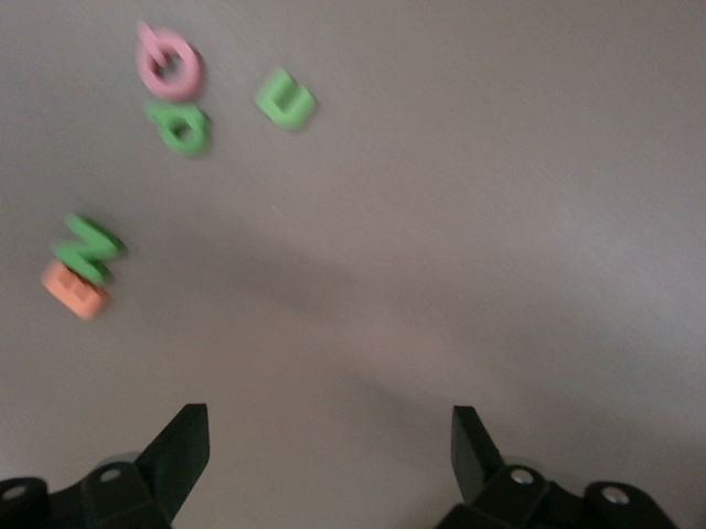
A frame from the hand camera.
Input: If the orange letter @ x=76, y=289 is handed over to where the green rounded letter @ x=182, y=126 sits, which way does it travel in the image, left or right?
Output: Right.
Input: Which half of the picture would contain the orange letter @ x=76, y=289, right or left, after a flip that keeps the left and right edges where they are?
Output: Left.
